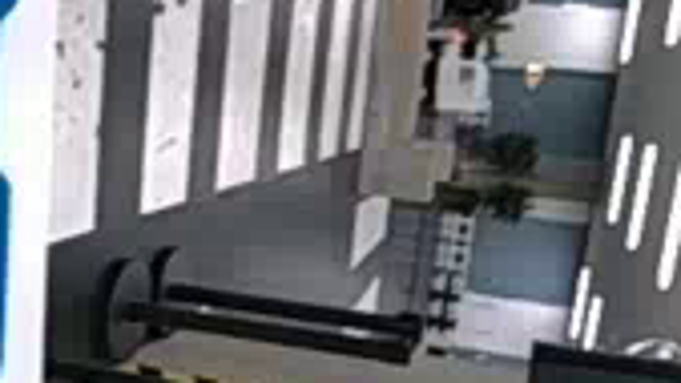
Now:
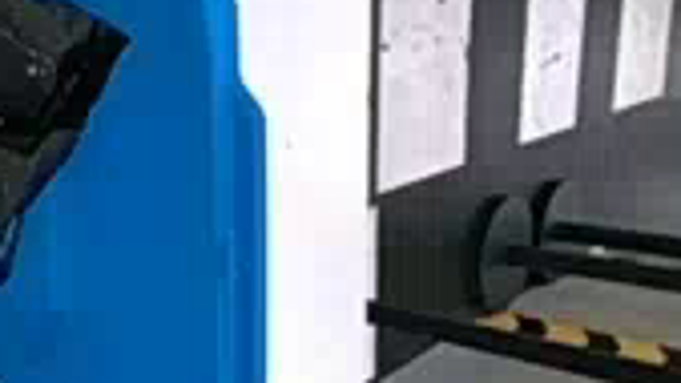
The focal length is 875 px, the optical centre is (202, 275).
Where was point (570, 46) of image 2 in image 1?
[181, 133]
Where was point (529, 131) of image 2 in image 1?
[149, 203]
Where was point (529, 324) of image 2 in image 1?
[149, 371]
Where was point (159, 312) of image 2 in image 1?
out of view
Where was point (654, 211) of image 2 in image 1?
[249, 277]
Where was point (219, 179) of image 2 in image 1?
out of view
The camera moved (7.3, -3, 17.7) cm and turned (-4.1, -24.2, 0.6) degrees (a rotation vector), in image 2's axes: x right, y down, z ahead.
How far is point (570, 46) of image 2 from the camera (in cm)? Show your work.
Same point in image 1: (181, 133)
Lens distortion: small
Corrected for the turn = (181, 133) rotated by (4.1, 24.2, -0.6) degrees = (571, 50)
Parallax in y = 50 - 46 = 4 px, too small to triangulate
Depth by eye ~ 256.6 cm
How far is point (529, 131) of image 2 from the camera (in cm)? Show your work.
Same point in image 1: (149, 203)
Lens distortion: small
Corrected for the turn = (149, 203) rotated by (4.1, 24.2, -0.6) degrees = (533, 130)
Parallax in x = 533 - 529 = 4 px, too small to triangulate
Depth by eye ~ 244.8 cm
